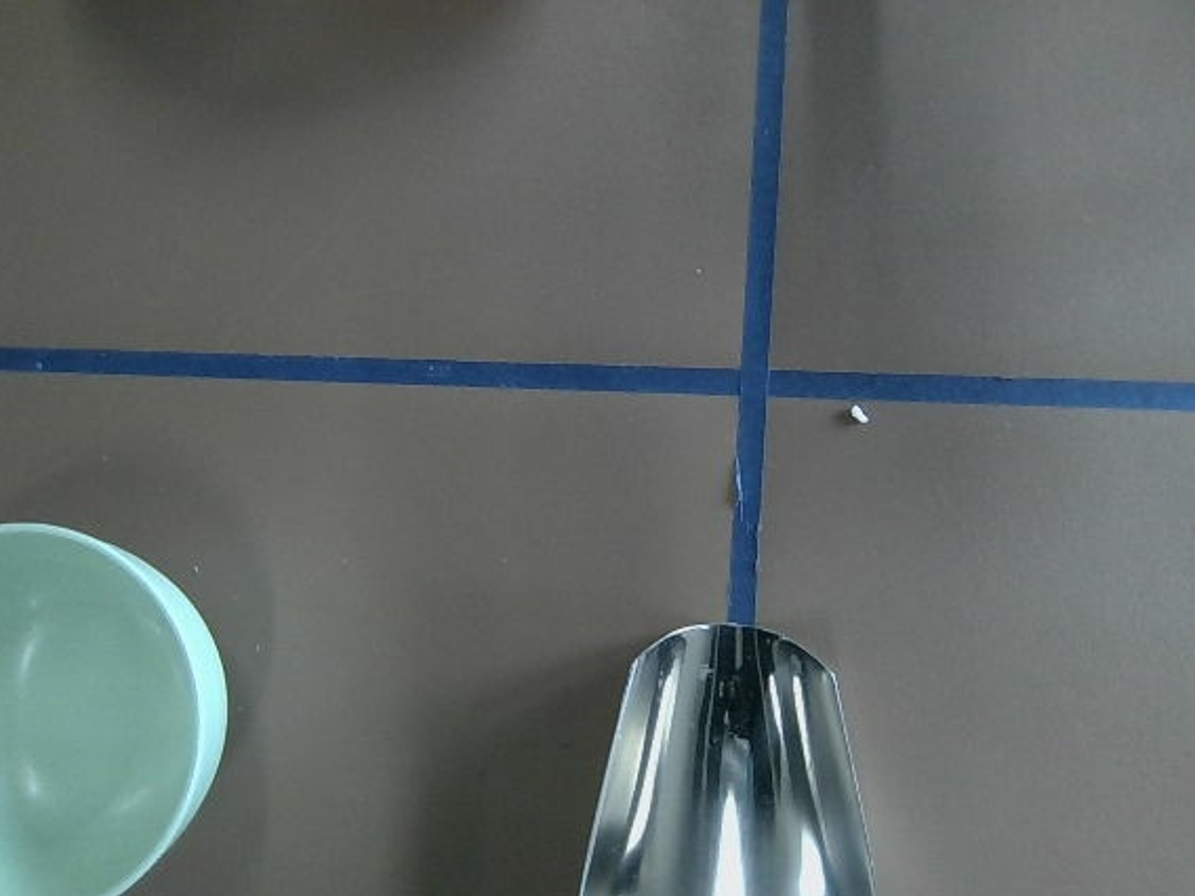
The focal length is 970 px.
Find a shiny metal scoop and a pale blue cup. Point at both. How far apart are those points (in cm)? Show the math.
Shiny metal scoop: at (726, 892), depth ≈ 32.4 cm
Pale blue cup: at (83, 703), depth ≈ 37.6 cm
Difference across the image ≈ 24.8 cm
Depth difference = 37.6 - 32.4 = 5.2 cm
Distance = sqrt(difference across the image^2 + depth difference^2) = sqrt(24.8^2 + 5.2^2) = 25.3 cm
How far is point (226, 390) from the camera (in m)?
0.386
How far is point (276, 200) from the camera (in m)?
0.386
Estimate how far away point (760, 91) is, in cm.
36.5
